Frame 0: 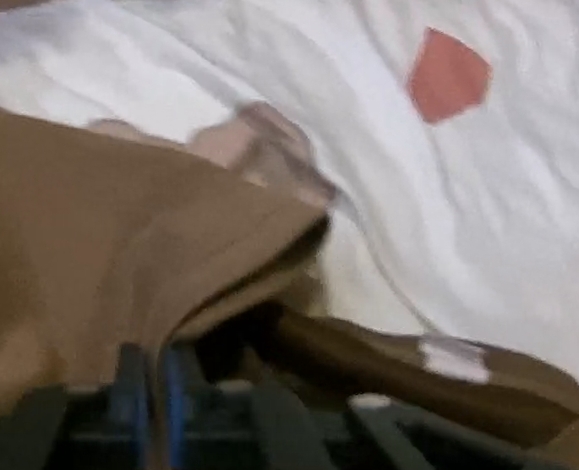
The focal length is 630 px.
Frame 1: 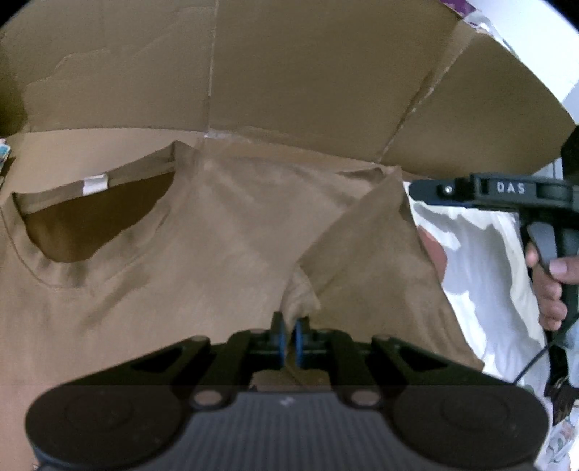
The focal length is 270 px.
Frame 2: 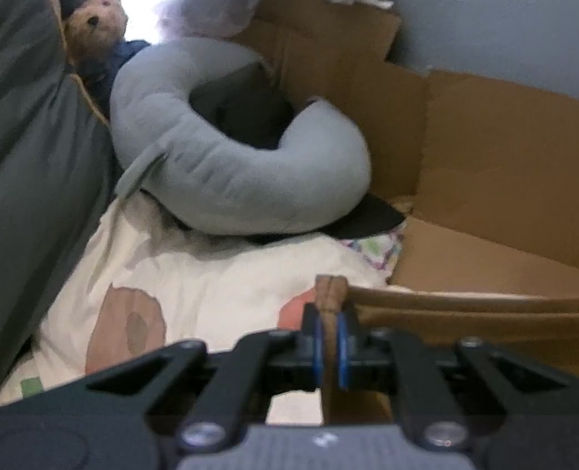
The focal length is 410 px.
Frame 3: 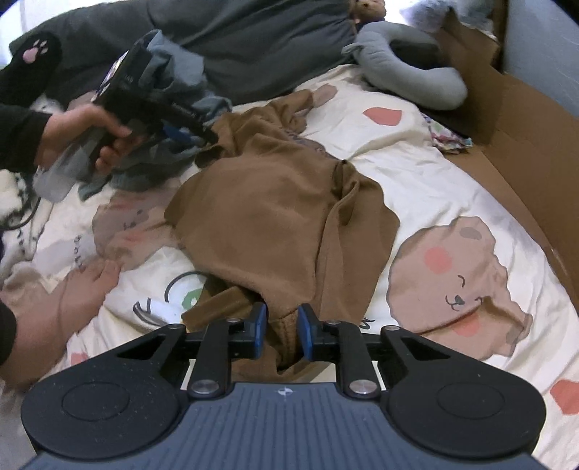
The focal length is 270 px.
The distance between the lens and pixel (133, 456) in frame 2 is 5.3 cm.
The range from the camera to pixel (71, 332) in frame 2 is 30.9 cm.
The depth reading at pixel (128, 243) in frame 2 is 34.0 cm.
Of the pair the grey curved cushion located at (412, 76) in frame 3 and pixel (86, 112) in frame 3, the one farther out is the grey curved cushion located at (412, 76) in frame 3.
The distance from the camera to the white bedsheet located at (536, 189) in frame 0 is 34.0 cm.
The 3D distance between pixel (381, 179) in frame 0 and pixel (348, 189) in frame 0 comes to 2.1 cm.
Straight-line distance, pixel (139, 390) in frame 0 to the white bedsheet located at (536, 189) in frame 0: 29.2 cm.
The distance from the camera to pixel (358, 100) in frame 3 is 47.4 cm.
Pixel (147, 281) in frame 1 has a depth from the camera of 17.8 cm.
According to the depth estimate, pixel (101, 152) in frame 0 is 23.7 cm from the camera.
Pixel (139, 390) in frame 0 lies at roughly 11.0 cm from the camera.
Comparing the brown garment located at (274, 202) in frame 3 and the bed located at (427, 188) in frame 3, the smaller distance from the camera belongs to the brown garment.
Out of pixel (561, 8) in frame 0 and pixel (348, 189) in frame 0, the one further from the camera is pixel (561, 8) in frame 0.
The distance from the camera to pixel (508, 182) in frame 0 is 33.9 cm.
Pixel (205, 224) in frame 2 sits 34.5 cm from the camera.
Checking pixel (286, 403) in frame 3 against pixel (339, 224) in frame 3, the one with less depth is pixel (286, 403) in frame 3.
